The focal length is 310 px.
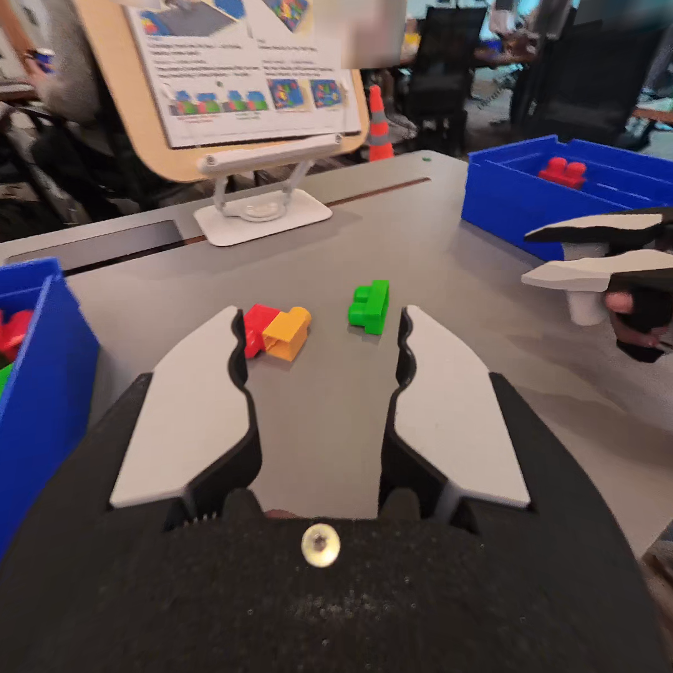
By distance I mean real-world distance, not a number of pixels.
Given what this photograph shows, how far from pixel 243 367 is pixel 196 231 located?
0.514 metres

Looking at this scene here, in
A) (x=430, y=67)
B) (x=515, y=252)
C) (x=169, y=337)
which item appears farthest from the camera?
(x=430, y=67)

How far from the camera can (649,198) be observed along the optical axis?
481 mm

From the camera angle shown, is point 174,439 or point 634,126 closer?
point 174,439

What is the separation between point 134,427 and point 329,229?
0.505m

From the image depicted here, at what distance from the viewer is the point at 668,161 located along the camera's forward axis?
17.77 inches

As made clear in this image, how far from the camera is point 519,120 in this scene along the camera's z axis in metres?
3.291

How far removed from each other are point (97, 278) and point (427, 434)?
1.718ft

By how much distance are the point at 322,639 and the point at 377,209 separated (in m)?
0.617

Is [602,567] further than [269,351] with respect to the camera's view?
No

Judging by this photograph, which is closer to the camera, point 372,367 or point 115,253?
point 372,367

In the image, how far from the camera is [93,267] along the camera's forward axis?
1.514 ft

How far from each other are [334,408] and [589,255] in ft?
0.906

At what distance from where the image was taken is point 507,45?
3.090 m

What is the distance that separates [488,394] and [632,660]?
0.161 ft

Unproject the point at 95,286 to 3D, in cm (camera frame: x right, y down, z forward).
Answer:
(-33.8, -7.0, 41.8)

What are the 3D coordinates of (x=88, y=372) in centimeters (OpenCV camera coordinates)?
(-24.3, 3.5, 29.3)

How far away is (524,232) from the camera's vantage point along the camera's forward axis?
465 mm

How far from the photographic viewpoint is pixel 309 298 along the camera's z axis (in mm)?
401

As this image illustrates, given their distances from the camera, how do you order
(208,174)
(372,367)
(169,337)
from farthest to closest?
(208,174), (169,337), (372,367)

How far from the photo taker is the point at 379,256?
0.469 metres

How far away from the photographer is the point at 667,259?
22.3cm

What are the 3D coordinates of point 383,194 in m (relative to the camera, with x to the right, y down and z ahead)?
(0.095, -0.291, 0.633)
